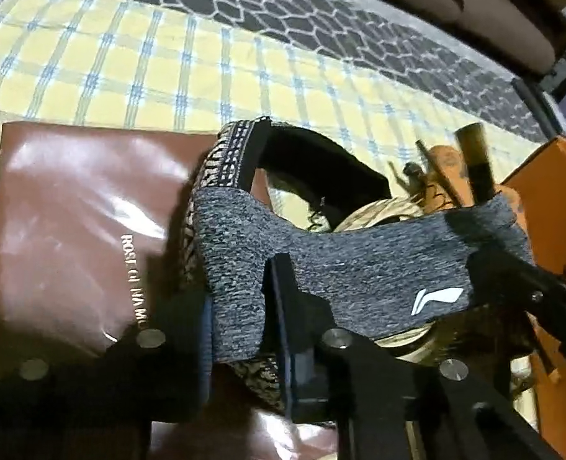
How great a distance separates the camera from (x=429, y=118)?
34.3 centimetres

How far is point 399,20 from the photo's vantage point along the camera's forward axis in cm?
45.7

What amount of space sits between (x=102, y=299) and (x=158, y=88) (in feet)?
0.459

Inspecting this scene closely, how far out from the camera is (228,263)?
12.7 centimetres

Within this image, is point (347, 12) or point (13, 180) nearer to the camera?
point (13, 180)

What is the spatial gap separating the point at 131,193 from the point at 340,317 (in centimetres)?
10.7

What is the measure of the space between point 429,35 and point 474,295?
1.500ft

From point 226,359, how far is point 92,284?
69mm

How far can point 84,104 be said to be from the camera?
7.42 inches

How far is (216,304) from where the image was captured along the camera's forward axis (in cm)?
11.7

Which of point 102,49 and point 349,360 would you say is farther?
point 102,49

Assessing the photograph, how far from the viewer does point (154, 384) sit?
0.226ft

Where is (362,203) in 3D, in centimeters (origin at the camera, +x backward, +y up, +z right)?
(-21.0, 1.4, 4.4)

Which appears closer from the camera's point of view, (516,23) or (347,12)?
(347,12)

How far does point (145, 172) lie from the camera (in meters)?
0.176

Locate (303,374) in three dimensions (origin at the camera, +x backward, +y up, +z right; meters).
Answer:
(-0.078, -0.031, 0.005)

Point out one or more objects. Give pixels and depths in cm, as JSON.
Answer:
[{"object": "table", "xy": [121, 46], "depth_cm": 21.9}, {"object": "glossy brown bag", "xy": [71, 226], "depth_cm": 14.7}, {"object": "patterned black-and-tan strap", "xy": [226, 151], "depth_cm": 15.7}, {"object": "grey knit headband", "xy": [344, 264], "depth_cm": 15.5}]

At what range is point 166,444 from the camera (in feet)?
0.427
